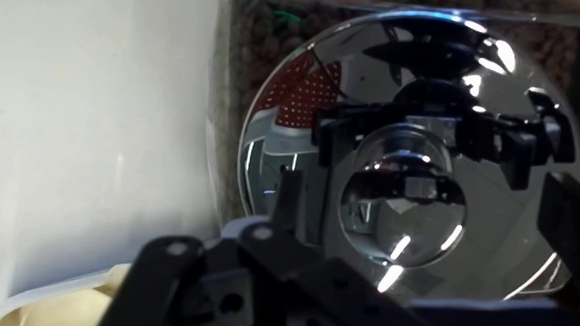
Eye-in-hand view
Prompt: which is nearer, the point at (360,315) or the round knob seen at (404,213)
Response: The point at (360,315)

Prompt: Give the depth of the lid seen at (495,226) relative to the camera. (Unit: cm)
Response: 18.9 centimeters

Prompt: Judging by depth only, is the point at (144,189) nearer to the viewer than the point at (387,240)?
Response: Nope

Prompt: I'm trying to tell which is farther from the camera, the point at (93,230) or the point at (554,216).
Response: The point at (93,230)

